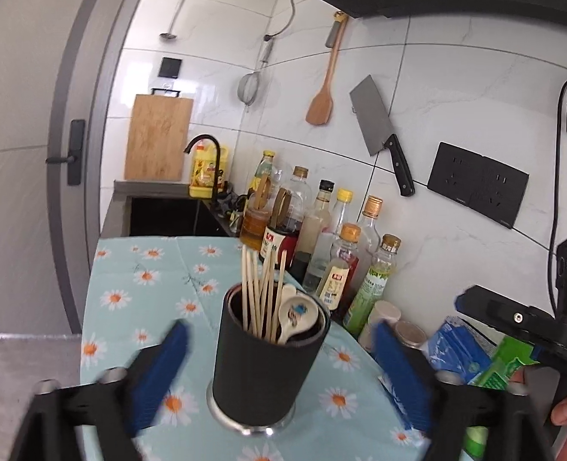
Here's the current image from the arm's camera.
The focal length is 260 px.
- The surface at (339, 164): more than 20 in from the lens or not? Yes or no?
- Yes
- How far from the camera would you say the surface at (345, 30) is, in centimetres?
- Roughly 56.7 cm
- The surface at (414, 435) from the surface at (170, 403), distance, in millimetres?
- Roughly 345 mm
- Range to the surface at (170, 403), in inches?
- Roughly 10.1 in
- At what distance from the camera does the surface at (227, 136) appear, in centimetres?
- Roughly 112.2 cm
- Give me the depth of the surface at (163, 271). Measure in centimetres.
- Roughly 52.7 cm
